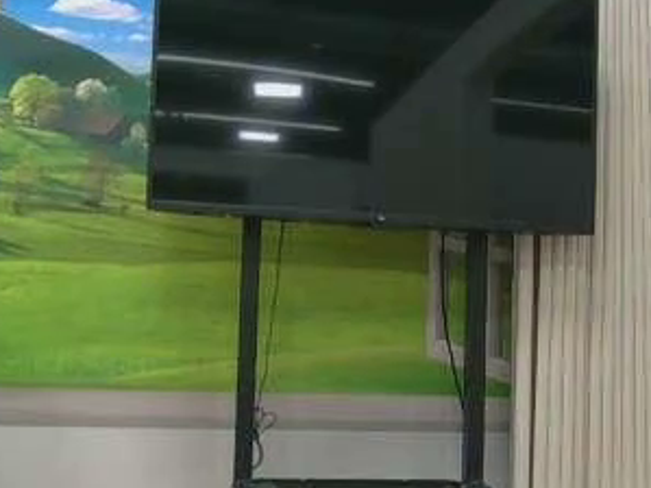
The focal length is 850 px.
distance from the spot at pixel 410,105 to the spot at pixel 133,142 (centimetres): 64
the spot at pixel 253,382–the spot at pixel 462,199 distance (centimetres): 60
depth reading for the spot at pixel 186,110 (centimetres): 177
the spot at pixel 133,142 depth from viewpoint (centimetres): 200
camera-to-spot at pixel 253,382 distance (centimetres): 184
